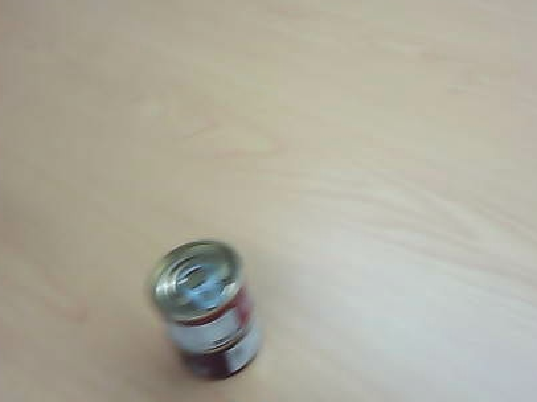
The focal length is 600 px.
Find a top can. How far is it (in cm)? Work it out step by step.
Position in the image: (197, 279)
Endpoints: (161, 310), (232, 249)
Apparent size = √((232 − 161)² + (310 − 249)²) = 94 px
Physical size ≈ 5.3 cm
Depth = focal length × physical size / apparent size = 600 × 5.3 / 94 = 33.8 cm
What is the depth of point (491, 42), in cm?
60.9
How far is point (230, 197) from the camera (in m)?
0.49
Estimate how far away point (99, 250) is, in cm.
46.0
